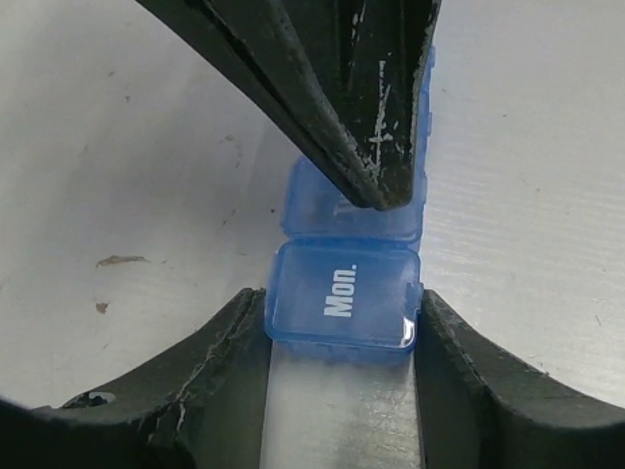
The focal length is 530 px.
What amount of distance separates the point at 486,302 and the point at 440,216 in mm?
32

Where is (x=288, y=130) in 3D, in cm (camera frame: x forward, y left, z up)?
(11.9, 0.5, 2.3)

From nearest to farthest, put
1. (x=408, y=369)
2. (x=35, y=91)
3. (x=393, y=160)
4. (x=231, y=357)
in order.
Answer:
1. (x=231, y=357)
2. (x=393, y=160)
3. (x=408, y=369)
4. (x=35, y=91)

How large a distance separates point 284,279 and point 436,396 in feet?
0.17

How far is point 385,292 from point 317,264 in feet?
0.07

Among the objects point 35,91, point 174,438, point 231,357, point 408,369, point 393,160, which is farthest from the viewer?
point 35,91

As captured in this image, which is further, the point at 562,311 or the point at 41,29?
the point at 41,29

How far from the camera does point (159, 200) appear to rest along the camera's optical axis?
0.607ft

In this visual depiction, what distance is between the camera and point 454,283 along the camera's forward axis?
158mm

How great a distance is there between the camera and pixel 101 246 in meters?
0.18

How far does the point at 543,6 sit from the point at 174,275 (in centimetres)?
17.7

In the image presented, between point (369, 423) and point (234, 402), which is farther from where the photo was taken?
point (369, 423)

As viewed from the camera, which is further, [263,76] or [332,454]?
[332,454]

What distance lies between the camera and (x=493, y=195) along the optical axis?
171mm

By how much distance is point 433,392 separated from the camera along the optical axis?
0.371 feet

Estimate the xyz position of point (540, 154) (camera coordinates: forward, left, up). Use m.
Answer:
(0.176, -0.078, 0.027)

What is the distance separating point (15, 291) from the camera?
0.17m

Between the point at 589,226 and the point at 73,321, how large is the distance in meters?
0.16

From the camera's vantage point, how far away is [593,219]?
16.2 cm

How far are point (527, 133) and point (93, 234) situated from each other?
15.2 centimetres

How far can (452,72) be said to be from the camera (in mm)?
198

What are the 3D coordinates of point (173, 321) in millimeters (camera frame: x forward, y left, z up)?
(163, 42, -26)

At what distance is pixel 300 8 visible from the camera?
9.5cm
